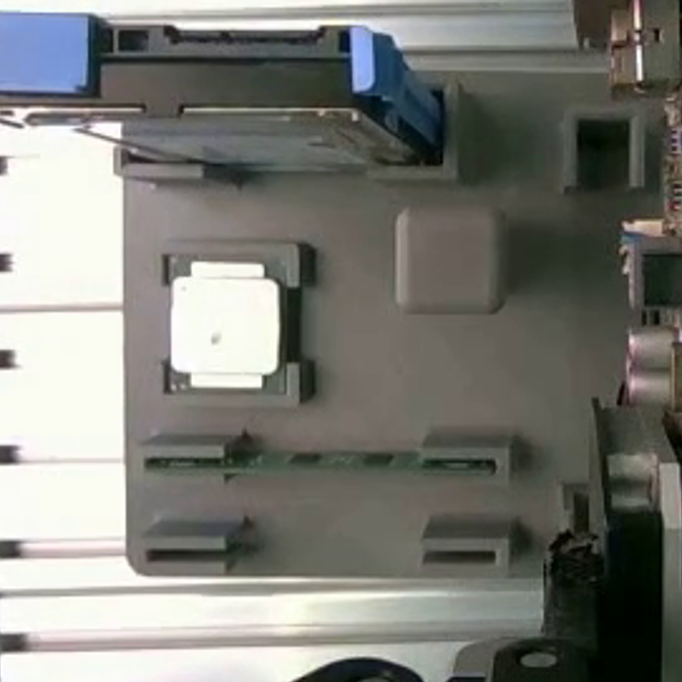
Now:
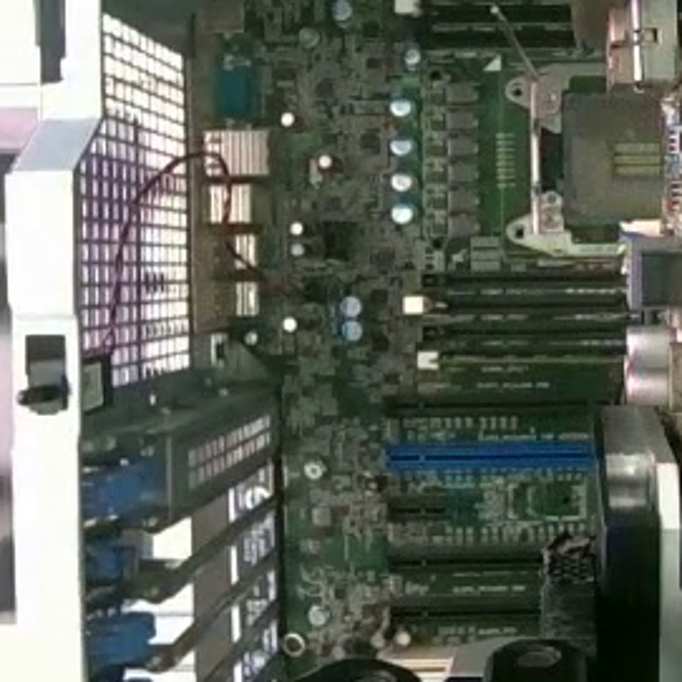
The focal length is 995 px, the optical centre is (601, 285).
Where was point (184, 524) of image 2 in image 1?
out of view
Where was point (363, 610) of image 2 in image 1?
out of view
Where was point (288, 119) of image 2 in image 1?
out of view
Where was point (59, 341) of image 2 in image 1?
out of view
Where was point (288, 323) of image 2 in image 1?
out of view
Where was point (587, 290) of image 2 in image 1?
out of view
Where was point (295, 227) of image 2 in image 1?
out of view
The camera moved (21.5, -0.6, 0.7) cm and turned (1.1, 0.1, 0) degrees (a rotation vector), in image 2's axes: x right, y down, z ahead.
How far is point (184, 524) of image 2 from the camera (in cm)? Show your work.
Match in image 1: out of view, so can't triangulate
Estimated depth ≈ 29.7 cm
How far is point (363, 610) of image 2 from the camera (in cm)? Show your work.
Match in image 1: out of view, so can't triangulate
Estimated depth ≈ 39.4 cm
